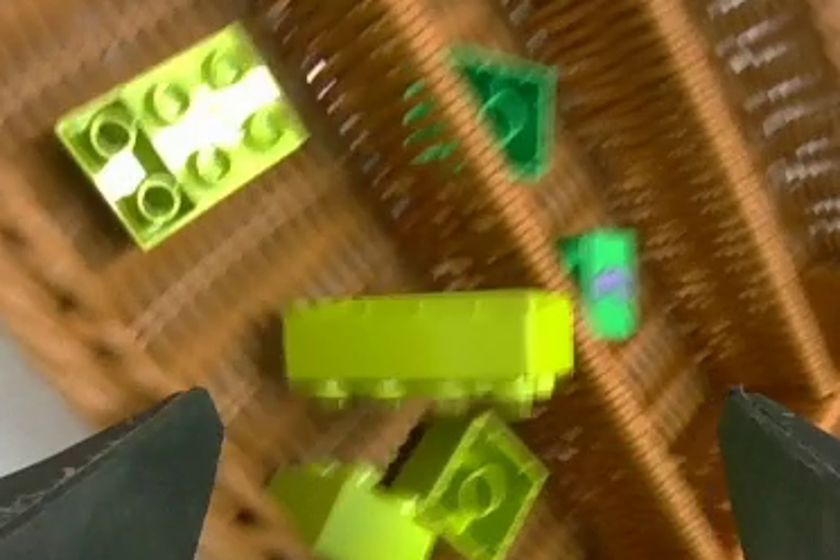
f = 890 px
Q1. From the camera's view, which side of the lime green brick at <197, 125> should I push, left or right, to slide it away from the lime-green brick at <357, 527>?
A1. right

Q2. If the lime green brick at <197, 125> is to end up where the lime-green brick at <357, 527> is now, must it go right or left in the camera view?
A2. right

